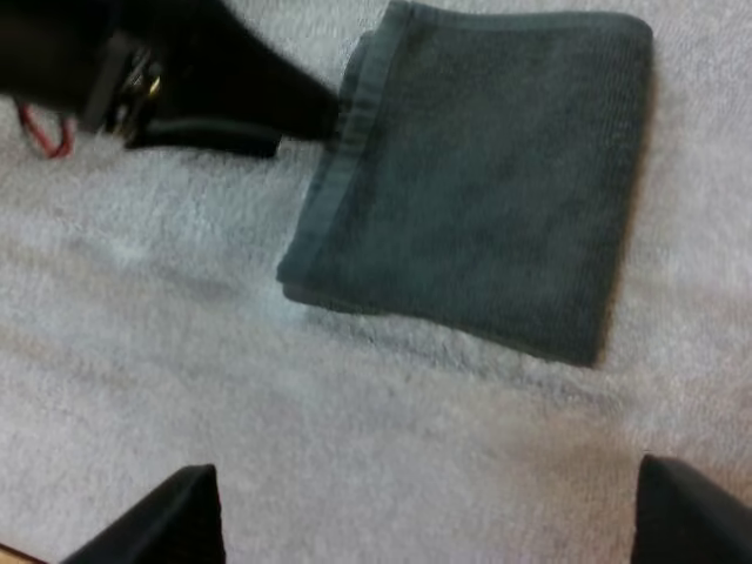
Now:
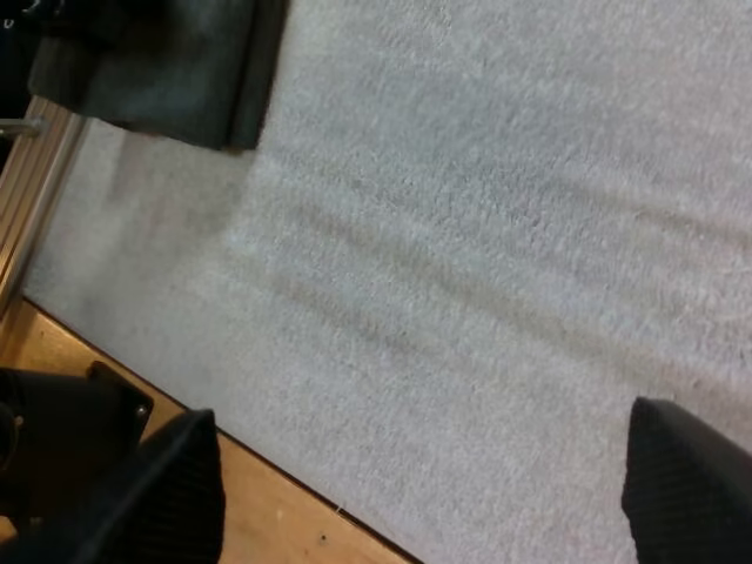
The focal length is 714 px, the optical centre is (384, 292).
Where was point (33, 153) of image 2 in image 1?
out of view
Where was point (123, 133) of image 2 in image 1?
out of view
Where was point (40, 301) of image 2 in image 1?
out of view
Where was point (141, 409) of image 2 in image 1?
out of view
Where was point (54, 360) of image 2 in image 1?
out of view
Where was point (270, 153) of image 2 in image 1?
out of view
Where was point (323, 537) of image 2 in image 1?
out of view
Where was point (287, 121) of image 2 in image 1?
out of view
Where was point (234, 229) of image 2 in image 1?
out of view
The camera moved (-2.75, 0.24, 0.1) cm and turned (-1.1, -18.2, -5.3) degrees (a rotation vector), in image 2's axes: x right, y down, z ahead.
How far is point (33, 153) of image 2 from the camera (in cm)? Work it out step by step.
In image 1: out of view, so can't triangulate
Estimated depth ≈ 66.1 cm
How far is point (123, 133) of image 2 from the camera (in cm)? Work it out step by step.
In image 1: out of view, so can't triangulate
Estimated depth ≈ 61.0 cm
